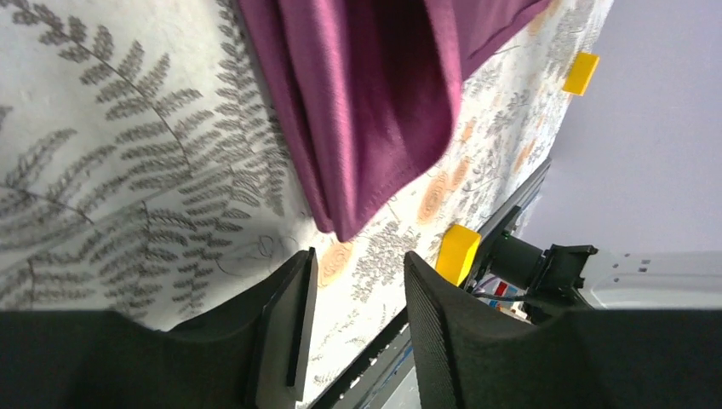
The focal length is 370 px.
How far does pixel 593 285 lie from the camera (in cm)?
41.2

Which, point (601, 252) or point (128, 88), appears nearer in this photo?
point (128, 88)

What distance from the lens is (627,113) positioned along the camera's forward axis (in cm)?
62.1

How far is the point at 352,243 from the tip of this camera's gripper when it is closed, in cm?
3.9

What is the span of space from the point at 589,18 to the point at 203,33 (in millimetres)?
511

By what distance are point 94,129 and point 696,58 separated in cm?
75.7

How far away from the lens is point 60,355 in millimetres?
32

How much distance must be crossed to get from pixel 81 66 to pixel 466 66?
0.179 m

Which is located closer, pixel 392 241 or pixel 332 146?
pixel 332 146

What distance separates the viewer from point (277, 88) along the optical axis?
102mm

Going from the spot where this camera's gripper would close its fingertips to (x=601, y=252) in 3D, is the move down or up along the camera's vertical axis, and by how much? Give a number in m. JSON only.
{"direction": "down", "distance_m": 0.034}

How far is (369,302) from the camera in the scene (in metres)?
0.244

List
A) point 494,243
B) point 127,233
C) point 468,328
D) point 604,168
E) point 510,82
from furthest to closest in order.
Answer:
point 604,168, point 494,243, point 510,82, point 127,233, point 468,328

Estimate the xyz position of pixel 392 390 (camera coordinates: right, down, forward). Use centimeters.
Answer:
(3.4, 20.4, 40.8)

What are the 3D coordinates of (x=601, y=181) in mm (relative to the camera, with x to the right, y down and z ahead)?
(454, -51, 690)

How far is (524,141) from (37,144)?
1.492 feet

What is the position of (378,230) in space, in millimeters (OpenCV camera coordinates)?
(9, 12, 207)

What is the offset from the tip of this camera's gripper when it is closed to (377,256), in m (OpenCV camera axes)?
(0.011, 0.010, 0.074)

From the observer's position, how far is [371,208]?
14.8 centimetres

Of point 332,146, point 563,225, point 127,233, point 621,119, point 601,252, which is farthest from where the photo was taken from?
point 563,225

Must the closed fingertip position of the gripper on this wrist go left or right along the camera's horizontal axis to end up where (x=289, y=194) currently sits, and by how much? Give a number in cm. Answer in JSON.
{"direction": "left", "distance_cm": 2.4}

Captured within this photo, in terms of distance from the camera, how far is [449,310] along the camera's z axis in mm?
82

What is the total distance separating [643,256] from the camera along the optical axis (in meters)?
0.384

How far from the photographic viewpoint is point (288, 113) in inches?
4.25

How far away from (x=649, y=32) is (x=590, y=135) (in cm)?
17.6

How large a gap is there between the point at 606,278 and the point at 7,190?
48.3 centimetres

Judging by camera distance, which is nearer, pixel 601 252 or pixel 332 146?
pixel 332 146
